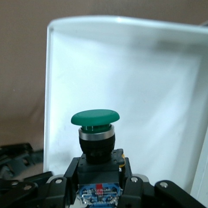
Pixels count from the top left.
Longest visible extent of the green cap seen at (x=95, y=117) in centimetres? Leave out the unit.
Answer:
3.7
What distance separates the green cap seen at (x=95, y=117) from the camera in centimetres? Leave out the unit.
Answer:
13.0
